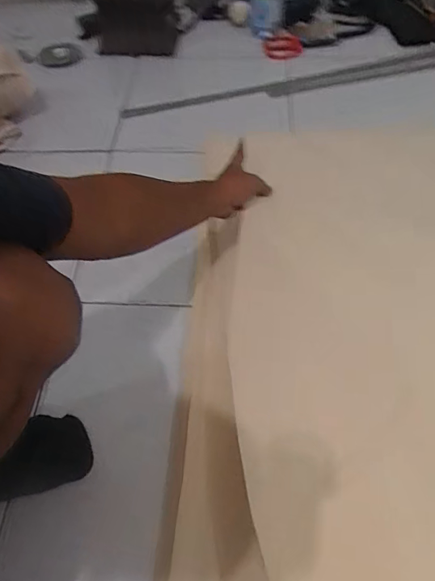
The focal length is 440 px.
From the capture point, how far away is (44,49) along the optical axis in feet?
3.76

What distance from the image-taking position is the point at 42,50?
1143 millimetres

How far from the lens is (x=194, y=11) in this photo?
1267 millimetres

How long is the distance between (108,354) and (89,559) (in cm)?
26.6

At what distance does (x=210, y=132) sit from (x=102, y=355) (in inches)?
20.69

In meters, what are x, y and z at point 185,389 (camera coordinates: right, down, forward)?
(-0.046, 0.144, 0.637)

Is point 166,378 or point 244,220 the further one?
point 244,220

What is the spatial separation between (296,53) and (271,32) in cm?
9.5

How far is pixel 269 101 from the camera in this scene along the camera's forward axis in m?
1.05

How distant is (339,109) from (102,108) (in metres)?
0.59

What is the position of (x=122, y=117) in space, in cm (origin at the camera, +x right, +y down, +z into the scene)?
(-22.2, -40.6, 103.2)

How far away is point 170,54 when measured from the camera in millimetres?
1135

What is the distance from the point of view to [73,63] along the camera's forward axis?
1122 mm

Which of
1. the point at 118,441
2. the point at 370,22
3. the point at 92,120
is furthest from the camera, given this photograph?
the point at 370,22

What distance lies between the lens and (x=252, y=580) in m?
0.51

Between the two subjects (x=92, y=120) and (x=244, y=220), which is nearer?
(x=244, y=220)

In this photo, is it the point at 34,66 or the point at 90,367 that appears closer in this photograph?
the point at 90,367

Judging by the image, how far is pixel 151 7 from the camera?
41.12 inches

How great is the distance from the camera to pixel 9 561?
20.49 inches

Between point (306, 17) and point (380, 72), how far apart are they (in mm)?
317

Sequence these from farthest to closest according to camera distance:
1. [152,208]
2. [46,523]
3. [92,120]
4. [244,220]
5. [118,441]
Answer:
[92,120] → [244,220] → [118,441] → [46,523] → [152,208]

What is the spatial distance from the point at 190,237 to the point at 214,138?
265 millimetres

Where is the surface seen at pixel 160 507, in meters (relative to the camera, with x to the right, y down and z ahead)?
(-0.075, 0.282, 0.572)
